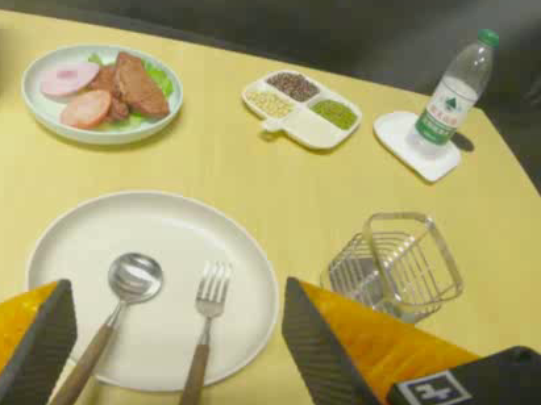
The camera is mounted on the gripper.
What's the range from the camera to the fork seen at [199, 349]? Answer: Roughly 31.5 centimeters.
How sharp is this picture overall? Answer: It is a little soft and low in detail, though the main objects are still easy to make out.
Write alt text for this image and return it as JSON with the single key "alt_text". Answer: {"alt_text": "A yellow table set with plates, cutlery, food, a divided tray, a wire basket and a bottle, seen between gripper fingers."}
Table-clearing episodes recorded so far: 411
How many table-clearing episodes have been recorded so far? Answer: 411 episodes
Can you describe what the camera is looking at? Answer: The camera looks over a yellow tabletop, with a spoon and fork lying on a large off-white plate in front. Behind it are a plate of meat, round slices and greens, a white tray divided into sections of small grains or beans, and a clear bottle with a green cap on a small white dish. A metal wire basket sits to the right, and the orange and black gripper fingers show along the bottom edge.
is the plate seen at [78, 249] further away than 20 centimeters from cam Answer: Yes.
